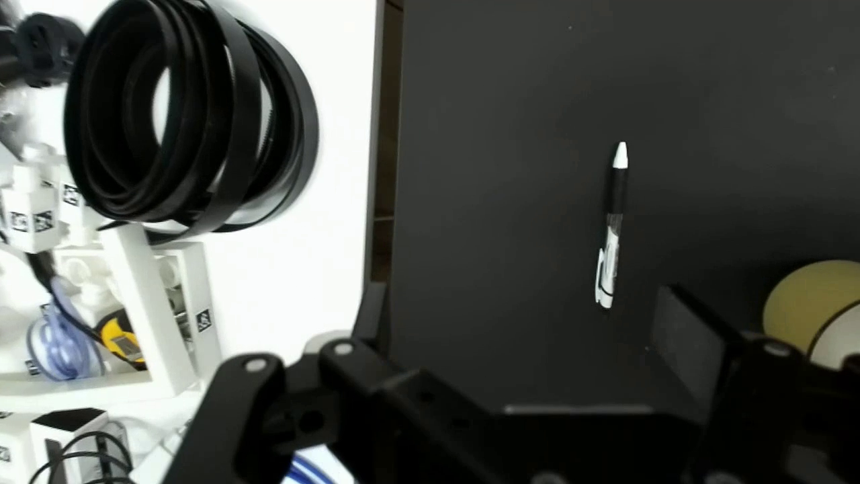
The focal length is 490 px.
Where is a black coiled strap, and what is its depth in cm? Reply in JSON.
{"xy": [198, 177], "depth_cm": 40.0}
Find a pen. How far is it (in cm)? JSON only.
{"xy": [607, 256], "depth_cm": 38.5}
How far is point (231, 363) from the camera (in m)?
0.11
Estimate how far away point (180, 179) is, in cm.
40.0
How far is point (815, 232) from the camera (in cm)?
34.9
